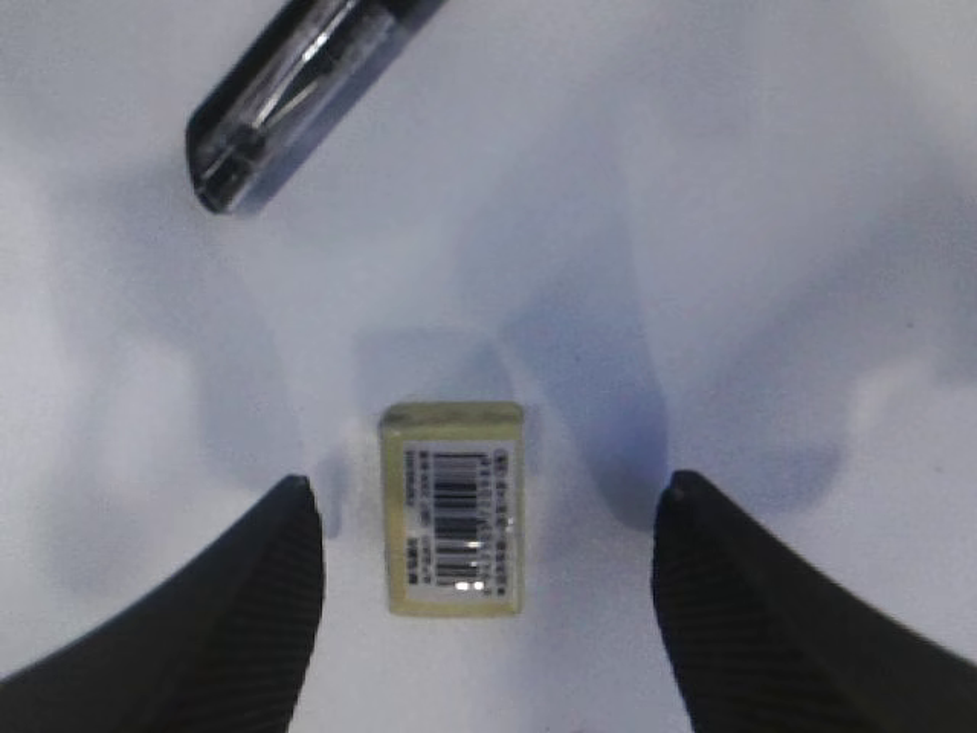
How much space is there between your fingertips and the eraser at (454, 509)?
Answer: About 0.8 centimeters.
